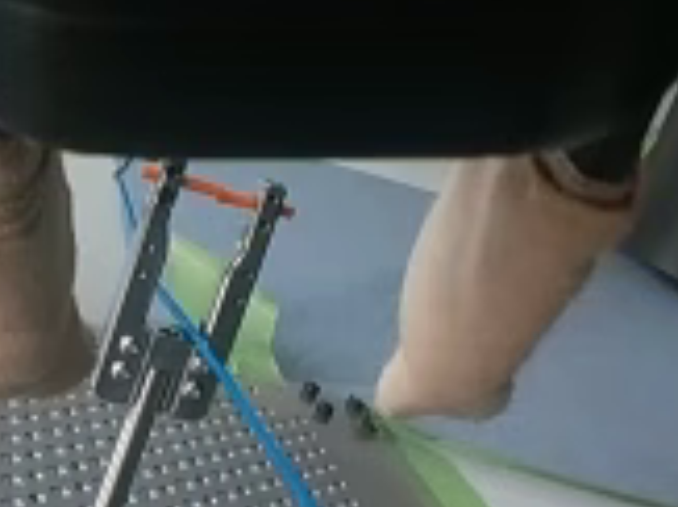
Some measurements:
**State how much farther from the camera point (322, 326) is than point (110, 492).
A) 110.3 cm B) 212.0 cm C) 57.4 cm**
C) 57.4 cm

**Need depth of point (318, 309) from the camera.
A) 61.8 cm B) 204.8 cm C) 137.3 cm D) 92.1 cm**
D) 92.1 cm

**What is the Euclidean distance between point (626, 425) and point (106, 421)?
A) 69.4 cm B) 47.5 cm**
B) 47.5 cm

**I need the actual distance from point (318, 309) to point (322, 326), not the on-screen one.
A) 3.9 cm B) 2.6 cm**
B) 2.6 cm

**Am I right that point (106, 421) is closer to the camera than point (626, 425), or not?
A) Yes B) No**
A) Yes

